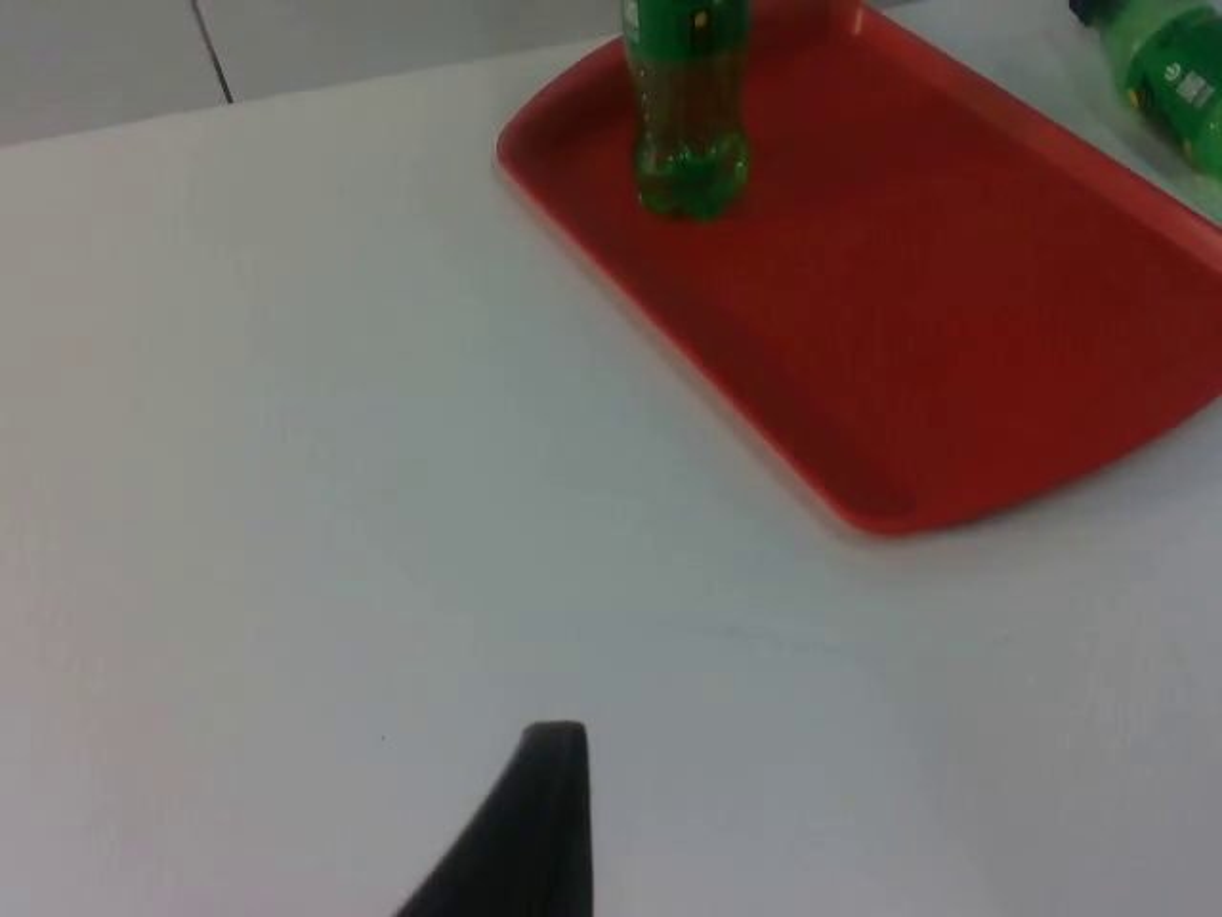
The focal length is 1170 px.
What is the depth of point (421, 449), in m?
0.528
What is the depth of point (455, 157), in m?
0.667
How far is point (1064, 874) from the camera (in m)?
0.393
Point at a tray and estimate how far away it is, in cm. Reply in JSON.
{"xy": [955, 344], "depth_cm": 54.8}
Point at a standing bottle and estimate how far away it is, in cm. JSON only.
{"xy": [688, 115], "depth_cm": 56.8}
